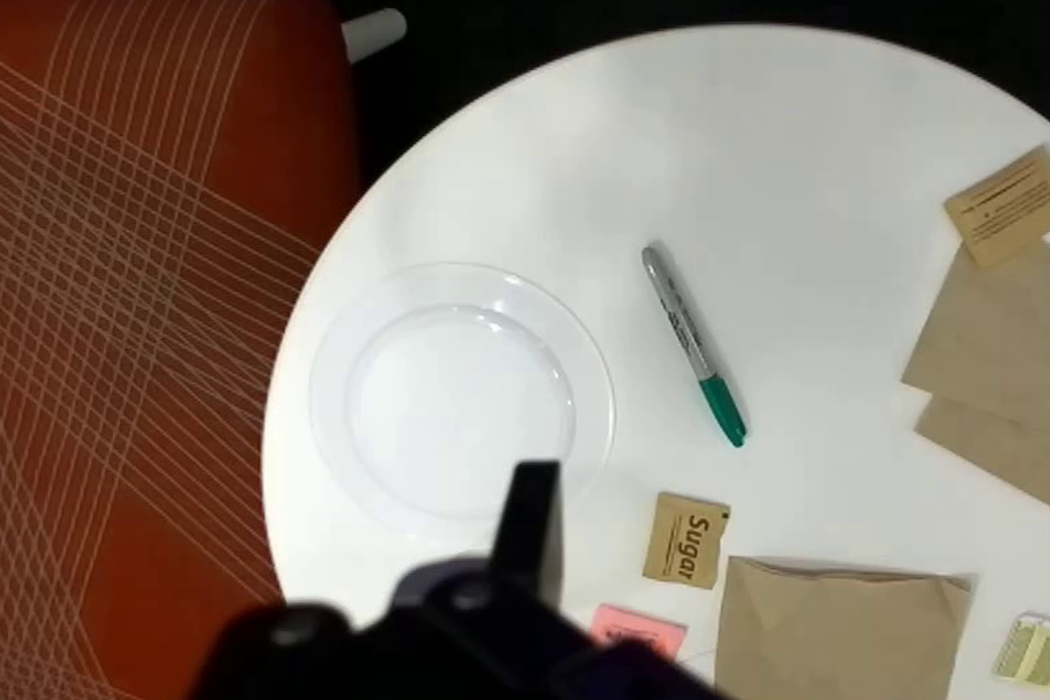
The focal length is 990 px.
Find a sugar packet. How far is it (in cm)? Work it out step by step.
Pixel: (688, 541)
Endpoints: (650, 534), (720, 548)
Size in the image = sqrt((720 - 650)**2 + (548 - 534)**2) = 71 px
Physical size ~ 4.7 cm
Depth = focal length * physical size / size in the image = 990 * 4.7 / 71 = 65.5 cm
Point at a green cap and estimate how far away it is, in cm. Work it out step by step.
Pixel: (723, 410)
Endpoints: (708, 376), (742, 444)
Size in the image = sqrt((742 - 708)**2 + (444 - 376)**2) = 76 px
Physical size ~ 4.8 cm
Depth = focal length * physical size / size in the image = 990 * 4.8 / 76 = 62.5 cm
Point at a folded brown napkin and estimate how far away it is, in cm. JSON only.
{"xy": [844, 637], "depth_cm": 66.4}
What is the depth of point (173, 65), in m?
0.81
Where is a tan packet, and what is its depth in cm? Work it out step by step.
Pixel: (1012, 207)
Endpoints: (992, 174), (1033, 245)
Size in the image = sqrt((1033 - 992)**2 + (245 - 174)**2) = 82 px
Physical size ~ 4.8 cm
Depth = focal length * physical size / size in the image = 990 * 4.8 / 82 = 58.0 cm
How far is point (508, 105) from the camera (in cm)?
55.2
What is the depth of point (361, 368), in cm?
60.4
